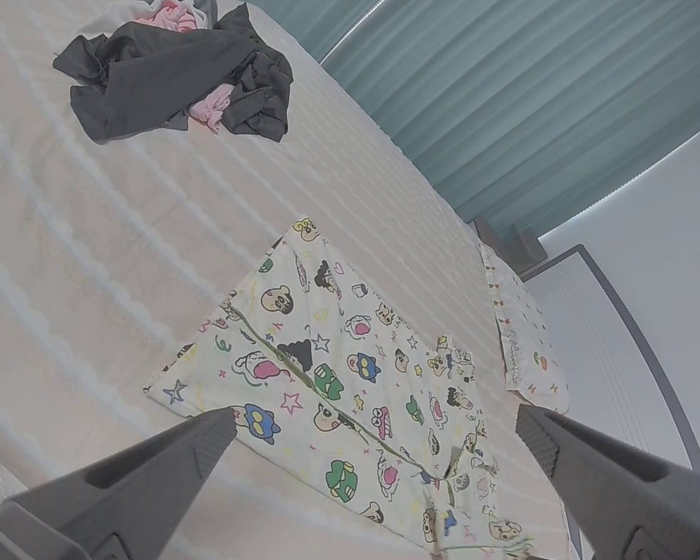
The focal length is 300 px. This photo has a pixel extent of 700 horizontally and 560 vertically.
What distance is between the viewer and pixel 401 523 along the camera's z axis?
31.3 cm

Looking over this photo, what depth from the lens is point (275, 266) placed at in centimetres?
40.8

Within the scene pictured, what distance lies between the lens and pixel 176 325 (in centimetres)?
28.0

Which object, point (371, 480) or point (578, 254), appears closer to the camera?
point (371, 480)

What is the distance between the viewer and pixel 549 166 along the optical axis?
4.809ft

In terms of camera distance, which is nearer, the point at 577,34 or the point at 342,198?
the point at 342,198

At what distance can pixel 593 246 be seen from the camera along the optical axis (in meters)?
1.32

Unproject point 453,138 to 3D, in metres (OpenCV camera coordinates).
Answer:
(0.568, -0.790, 1.505)

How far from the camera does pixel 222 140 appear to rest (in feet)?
1.53

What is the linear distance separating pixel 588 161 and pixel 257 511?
2089 mm

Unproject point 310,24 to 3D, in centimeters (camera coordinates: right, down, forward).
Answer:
(-23.2, -134.3, 126.7)

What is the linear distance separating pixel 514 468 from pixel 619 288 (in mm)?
1047

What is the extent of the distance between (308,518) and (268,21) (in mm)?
1545

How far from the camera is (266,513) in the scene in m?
0.24

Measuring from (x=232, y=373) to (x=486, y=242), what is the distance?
1.69m

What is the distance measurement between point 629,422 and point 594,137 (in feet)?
4.91

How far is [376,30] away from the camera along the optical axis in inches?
48.62

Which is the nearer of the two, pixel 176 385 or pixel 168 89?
pixel 176 385

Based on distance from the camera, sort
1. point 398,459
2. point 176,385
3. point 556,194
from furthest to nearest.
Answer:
point 556,194 → point 398,459 → point 176,385

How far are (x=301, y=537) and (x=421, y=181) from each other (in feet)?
4.23

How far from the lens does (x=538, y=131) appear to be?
53.33 inches

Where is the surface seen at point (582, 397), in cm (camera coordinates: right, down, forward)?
(87.8, 46.5, 90.9)

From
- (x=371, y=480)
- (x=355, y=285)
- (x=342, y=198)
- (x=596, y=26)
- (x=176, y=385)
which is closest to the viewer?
(x=176, y=385)
